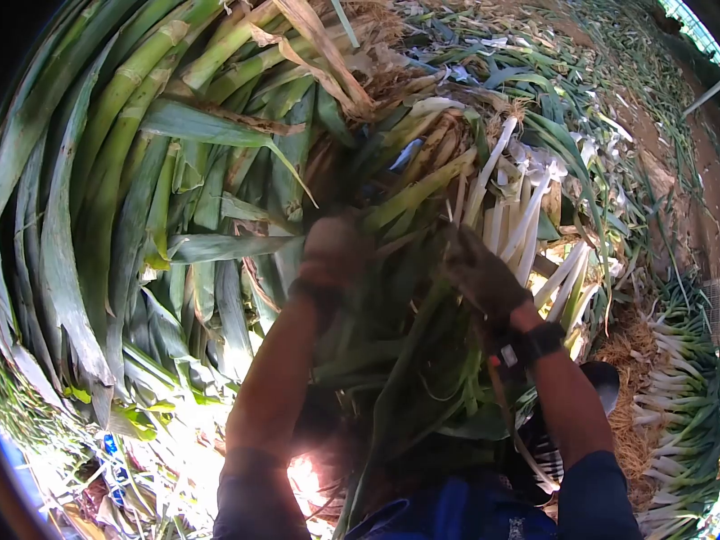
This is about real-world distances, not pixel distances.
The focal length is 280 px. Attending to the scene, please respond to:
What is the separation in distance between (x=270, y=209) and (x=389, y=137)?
304mm

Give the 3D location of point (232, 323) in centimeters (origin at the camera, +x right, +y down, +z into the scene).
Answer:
(-17.9, 7.4, 35.2)

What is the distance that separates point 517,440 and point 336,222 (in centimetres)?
37.9

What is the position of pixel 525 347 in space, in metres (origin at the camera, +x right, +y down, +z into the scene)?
(0.199, 0.096, 0.283)

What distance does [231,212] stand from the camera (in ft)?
0.968

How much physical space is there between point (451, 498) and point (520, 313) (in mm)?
236

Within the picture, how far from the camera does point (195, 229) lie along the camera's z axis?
0.274m

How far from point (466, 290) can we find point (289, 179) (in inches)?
10.59

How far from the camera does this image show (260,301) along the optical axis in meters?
0.378

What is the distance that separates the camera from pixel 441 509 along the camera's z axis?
204 mm

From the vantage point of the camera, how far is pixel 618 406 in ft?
1.635

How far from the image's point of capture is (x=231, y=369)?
1.403ft

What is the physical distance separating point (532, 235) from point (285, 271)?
434 mm

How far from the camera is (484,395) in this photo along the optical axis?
0.323 m

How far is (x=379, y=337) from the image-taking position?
450 millimetres

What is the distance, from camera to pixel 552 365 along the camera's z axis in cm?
24.9

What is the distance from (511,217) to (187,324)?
0.558 metres

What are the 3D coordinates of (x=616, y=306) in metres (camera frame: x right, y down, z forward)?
(0.974, 0.141, 0.705)
